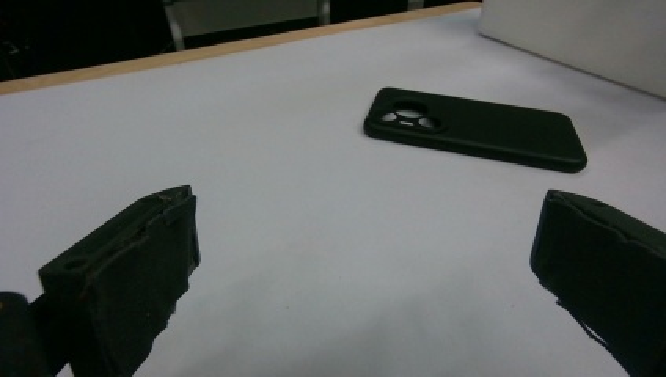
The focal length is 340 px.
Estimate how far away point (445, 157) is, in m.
0.26
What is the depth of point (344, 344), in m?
0.15
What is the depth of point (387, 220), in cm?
20.6
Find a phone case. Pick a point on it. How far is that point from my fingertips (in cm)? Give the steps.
Where the fingertips would meet: at (362, 211), depth: about 11.4 cm
Phone case: at (475, 128), depth: about 26.9 cm
Ahead = object depth - fingertip depth = 26.9 - 11.4 = 15.5 cm
Right of the fingertips: about 10.2 cm
Down from the fingertips: about -5.6 cm
Distance = sqrt(ahead^2 + right^2 + down^2) = sqrt(15.5^2 + 10.2^2 + (-5.6)^2) = 19.4 cm
